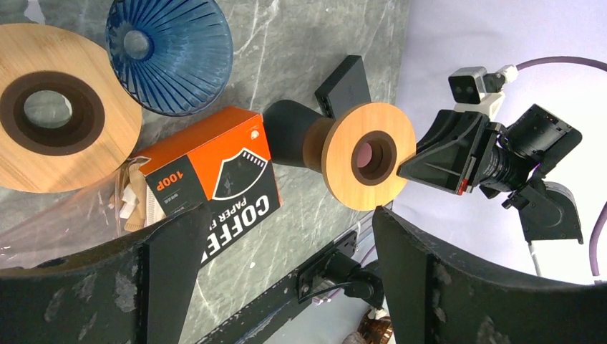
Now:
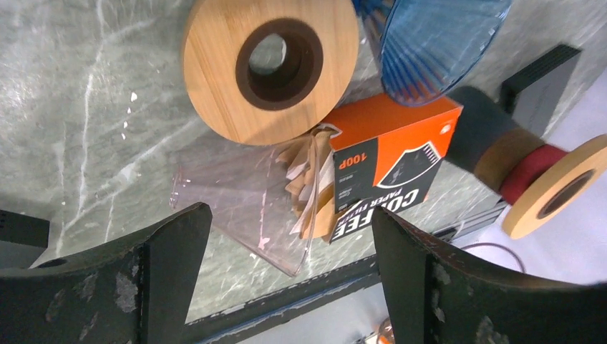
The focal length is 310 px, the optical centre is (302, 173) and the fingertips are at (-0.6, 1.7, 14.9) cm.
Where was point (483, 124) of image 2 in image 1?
[294, 124]
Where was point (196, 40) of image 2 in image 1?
out of view
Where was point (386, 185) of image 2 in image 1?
[223, 196]
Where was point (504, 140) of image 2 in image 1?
[312, 130]
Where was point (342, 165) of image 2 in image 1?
[160, 187]
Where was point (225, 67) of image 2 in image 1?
out of view
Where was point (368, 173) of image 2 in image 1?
[194, 188]
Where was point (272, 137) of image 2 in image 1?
[80, 179]
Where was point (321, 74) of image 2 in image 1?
[106, 113]
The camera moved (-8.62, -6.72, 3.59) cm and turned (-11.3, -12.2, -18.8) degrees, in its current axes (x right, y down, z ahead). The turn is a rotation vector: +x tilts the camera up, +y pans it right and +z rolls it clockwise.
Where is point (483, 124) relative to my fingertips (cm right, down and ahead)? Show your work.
Same point in image 1: (294, 124)
Lens distortion: small
Without the rotation = (294, 124) rotated by (11.3, 12.2, 18.8) degrees = (389, 69)
Disparity in x = 389 - 483 = -94 px
Pixels from centre = 389 - 302 = 87 px
Depth = (focal length · move right - pixels from centre · move ahead) / disparity = (310 · (-8.62) - 87 · 3.59) / (-94) = (-2672.2 - 312.33) / (-94) = -2984.53 / (-94) = 31.8 cm
Right of the camera ≈ 18.8 cm
Down from the camera ≈ -5.1 cm
Offset = (right, down, depth) - fingertips = (18.8, -5.1, 31.8) - (-0.6, 1.7, 14.9) = (19.4, -6.8, 16.9) cm
If I closed now, would that point be between the fingertips? no
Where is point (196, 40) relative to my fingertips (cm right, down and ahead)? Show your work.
Same point in image 1: out of view, so can't triangulate
Estimated depth ≈ 16.5 cm
Right of the camera = (x - centre x) · depth / focal length = (196 - 302) · 16.5 / 310 = -5.6 cm
Down from the camera = (y - centre y) · depth / focal length = (40 - 173) · 16.5 / 310 = -7.1 cm
Offset = (right, down, depth) - fingertips = (-5.6, -7.1, 16.5) - (-0.6, 1.7, 14.9) = (-5.0, -8.8, 1.6) cm
If I closed now, would that point be between the fingertips? no
